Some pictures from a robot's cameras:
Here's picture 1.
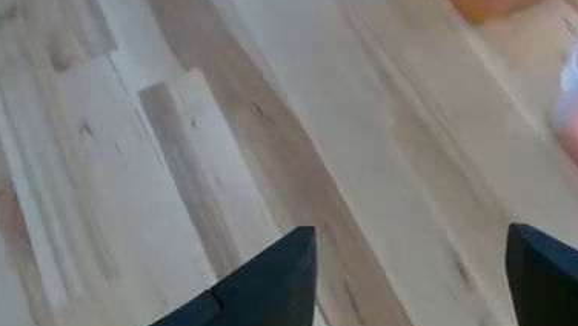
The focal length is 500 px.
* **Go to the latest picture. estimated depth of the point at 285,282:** 0.08 meters.
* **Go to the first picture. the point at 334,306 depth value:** 0.28 meters.
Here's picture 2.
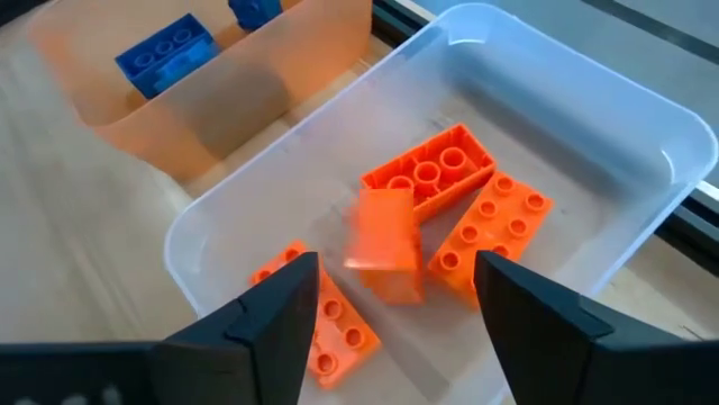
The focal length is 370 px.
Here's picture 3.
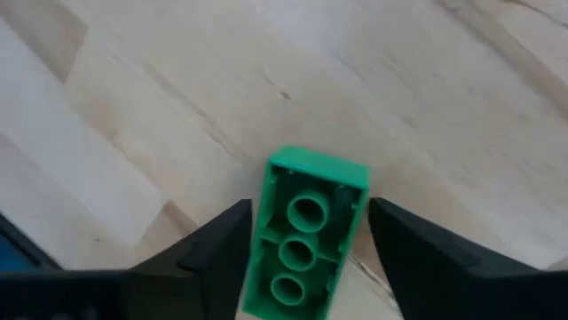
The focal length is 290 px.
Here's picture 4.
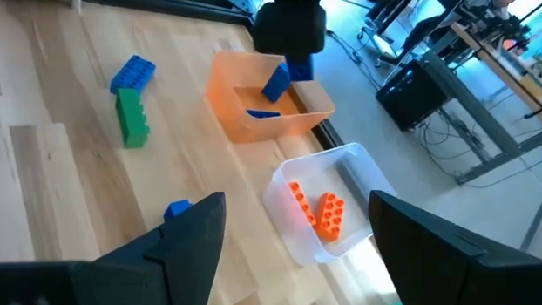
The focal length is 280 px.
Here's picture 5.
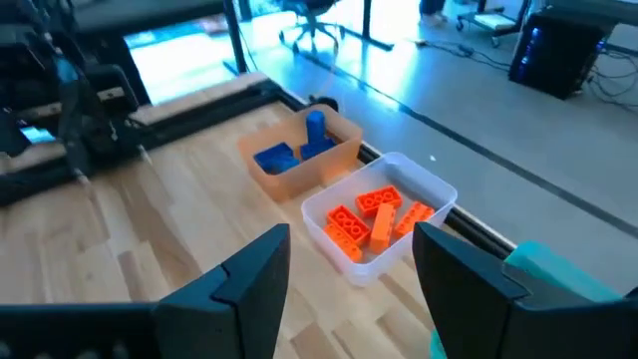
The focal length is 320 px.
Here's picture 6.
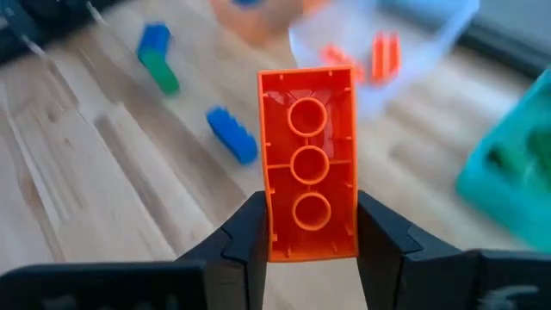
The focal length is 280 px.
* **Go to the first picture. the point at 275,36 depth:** 0.36 meters.
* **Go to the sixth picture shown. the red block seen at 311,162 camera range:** 0.10 meters.
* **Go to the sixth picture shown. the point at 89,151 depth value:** 0.34 meters.
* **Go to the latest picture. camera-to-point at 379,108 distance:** 0.32 meters.
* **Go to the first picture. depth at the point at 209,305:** 0.07 meters.
